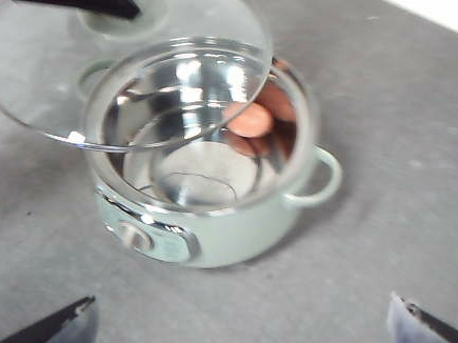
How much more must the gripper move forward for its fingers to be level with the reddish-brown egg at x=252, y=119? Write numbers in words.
Forty-four centimetres.
